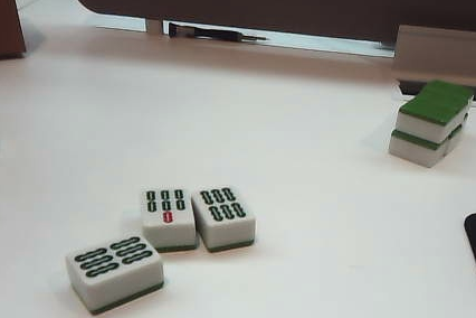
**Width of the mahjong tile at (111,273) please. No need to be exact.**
It measures about 0.05 m.

